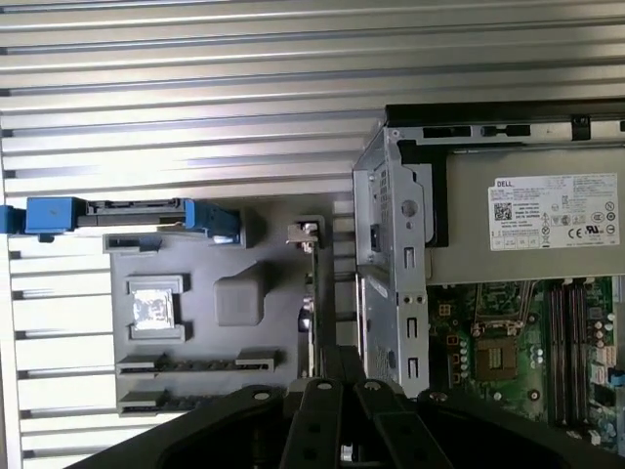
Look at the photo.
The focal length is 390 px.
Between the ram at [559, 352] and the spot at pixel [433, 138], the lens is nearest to the spot at pixel [433, 138].
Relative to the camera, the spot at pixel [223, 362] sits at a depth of 37.0 centimetres.
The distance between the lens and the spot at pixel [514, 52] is 37.6 centimetres.
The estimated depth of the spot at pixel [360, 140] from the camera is 37.7 centimetres.
